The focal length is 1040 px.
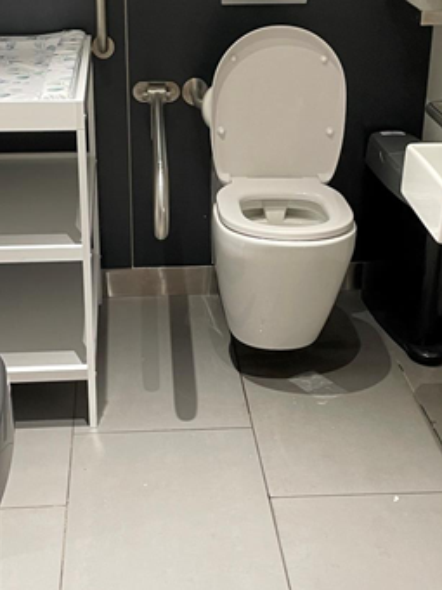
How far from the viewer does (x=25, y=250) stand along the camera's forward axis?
95.1 inches

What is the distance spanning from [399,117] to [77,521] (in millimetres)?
1679

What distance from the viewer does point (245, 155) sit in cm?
297

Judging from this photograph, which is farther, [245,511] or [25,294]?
[25,294]

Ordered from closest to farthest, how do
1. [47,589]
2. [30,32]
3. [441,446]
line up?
[47,589] → [441,446] → [30,32]

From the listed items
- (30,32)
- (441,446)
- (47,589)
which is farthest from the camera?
(30,32)

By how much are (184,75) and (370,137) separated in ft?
2.00

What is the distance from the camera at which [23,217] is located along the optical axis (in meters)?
2.66

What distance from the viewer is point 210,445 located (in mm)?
2542

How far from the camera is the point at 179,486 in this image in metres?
2.38

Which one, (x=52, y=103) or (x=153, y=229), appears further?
(x=153, y=229)

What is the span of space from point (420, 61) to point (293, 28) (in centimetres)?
52

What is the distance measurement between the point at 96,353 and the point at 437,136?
1.19 meters

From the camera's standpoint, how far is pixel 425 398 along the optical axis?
109 inches

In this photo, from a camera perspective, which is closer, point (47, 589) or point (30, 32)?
point (47, 589)

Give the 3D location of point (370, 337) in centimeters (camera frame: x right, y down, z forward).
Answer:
(44, 13, 310)

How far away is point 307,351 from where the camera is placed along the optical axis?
3009mm

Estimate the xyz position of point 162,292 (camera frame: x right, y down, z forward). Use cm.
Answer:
(-19, -1, 336)

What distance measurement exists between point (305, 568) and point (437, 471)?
0.49 m

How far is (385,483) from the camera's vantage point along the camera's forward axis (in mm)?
2392

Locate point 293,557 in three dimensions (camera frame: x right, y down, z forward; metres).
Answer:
(0.15, 0.54, 2.15)

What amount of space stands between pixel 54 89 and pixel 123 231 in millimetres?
937

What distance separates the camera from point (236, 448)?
2.53m
